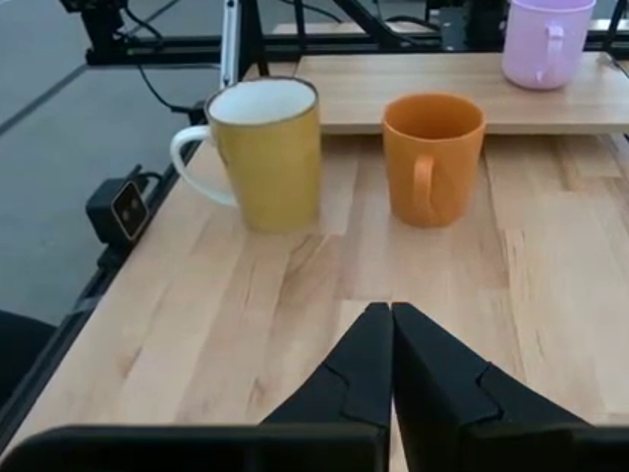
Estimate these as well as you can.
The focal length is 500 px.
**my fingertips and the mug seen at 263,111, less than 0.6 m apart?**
Yes

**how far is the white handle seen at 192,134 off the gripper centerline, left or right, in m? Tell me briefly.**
0.14 m to the left, more or less.

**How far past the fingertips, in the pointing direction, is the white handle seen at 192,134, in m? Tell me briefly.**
Estimated 0.32 m.

